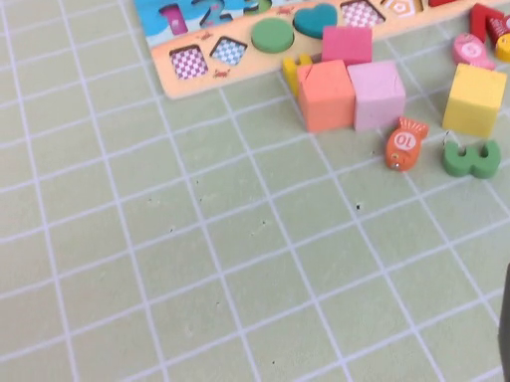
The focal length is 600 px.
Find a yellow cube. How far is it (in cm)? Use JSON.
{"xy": [476, 93], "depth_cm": 41.9}
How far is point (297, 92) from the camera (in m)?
0.454
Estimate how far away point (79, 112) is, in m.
0.455
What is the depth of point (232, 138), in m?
0.439
